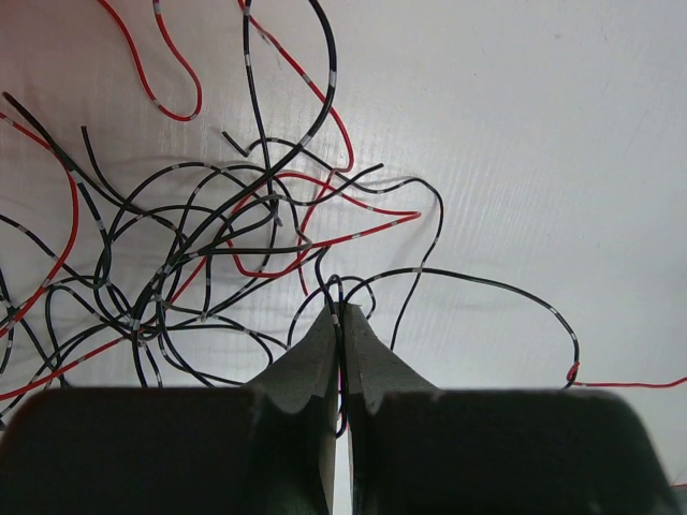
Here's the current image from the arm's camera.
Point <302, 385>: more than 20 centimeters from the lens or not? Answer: no
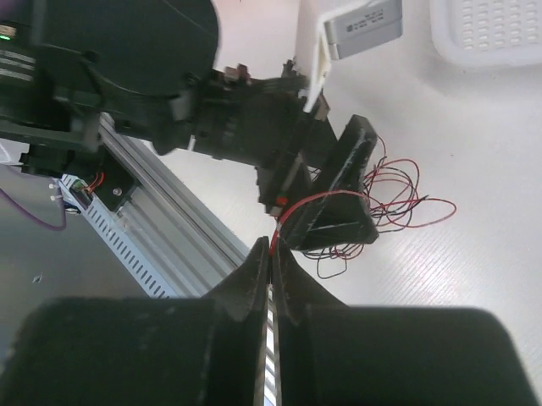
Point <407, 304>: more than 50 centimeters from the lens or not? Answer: no
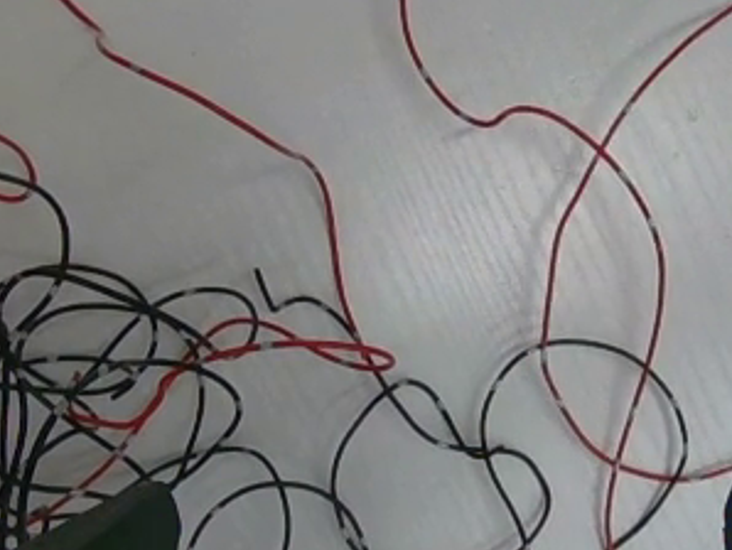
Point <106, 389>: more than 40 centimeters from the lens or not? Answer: no
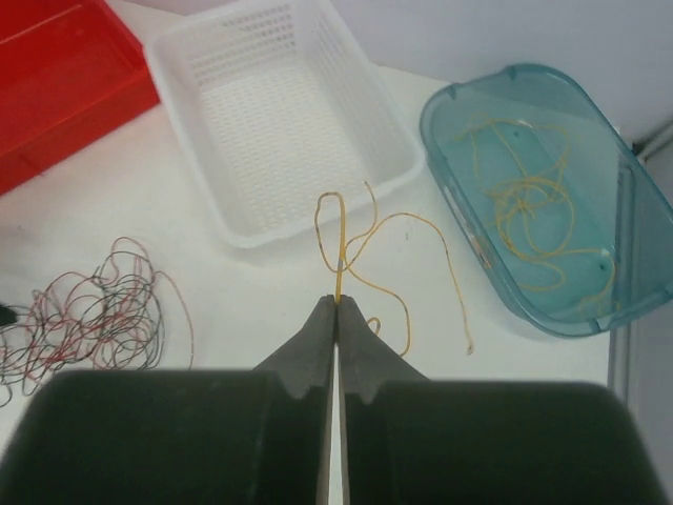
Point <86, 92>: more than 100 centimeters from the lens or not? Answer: no
